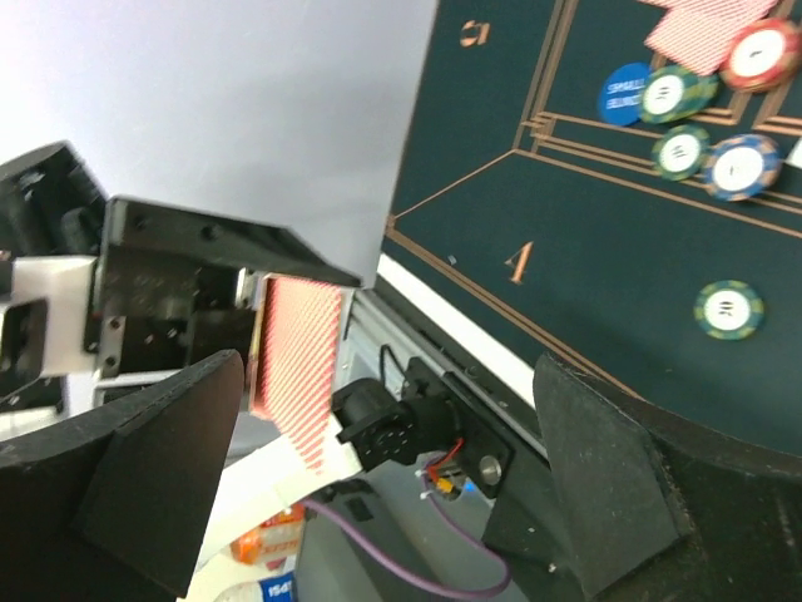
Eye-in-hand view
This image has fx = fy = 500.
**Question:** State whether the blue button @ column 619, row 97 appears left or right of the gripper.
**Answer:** right

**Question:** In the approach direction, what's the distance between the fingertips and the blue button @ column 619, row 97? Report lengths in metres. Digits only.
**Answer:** 0.300

